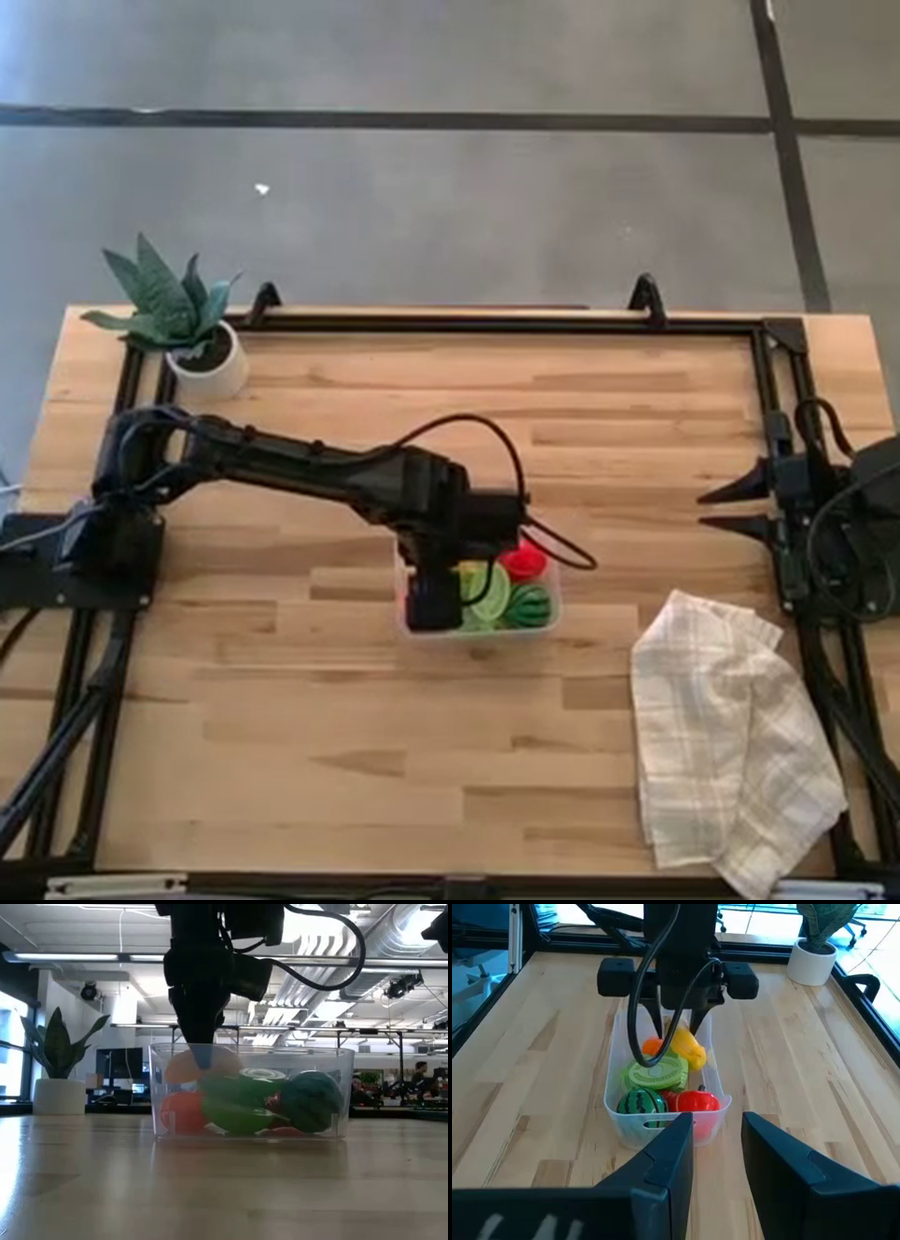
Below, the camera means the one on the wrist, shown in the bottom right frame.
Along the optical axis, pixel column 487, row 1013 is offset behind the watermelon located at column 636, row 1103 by 18.9 centimeters.
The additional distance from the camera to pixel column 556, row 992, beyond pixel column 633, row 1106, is 23.5 centimeters.
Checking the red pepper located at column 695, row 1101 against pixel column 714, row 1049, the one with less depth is the red pepper located at column 695, row 1101.
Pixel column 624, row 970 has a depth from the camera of 32.4 centimeters.
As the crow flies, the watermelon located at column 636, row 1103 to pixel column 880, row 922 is 432.3 centimeters.
